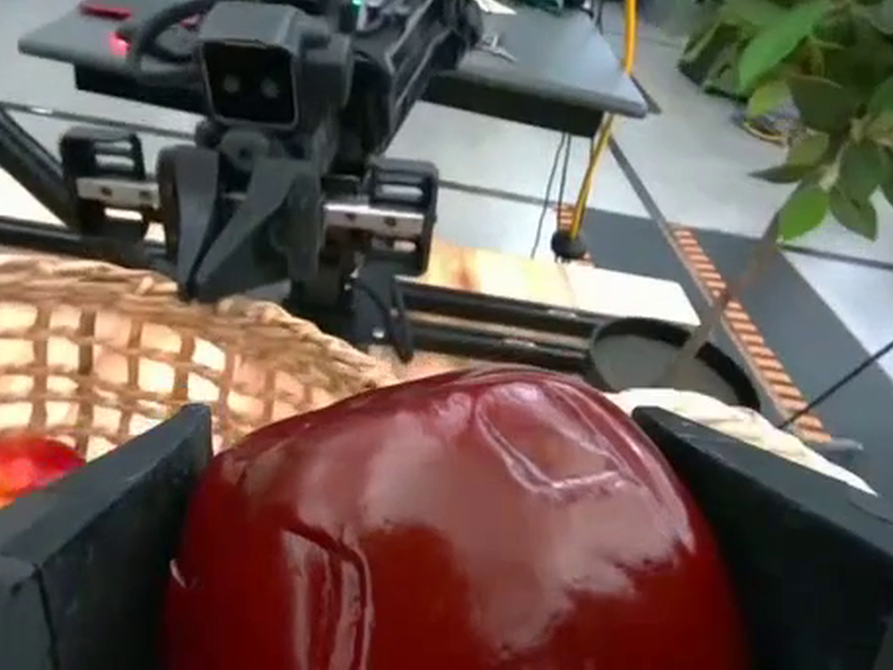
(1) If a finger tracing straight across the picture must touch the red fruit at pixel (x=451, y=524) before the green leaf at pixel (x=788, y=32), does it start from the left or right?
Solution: Left
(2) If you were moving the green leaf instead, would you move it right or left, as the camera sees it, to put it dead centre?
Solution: Left
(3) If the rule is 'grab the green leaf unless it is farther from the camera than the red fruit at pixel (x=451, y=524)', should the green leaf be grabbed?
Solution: No
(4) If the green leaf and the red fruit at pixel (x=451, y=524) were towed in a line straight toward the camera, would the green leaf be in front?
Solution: No
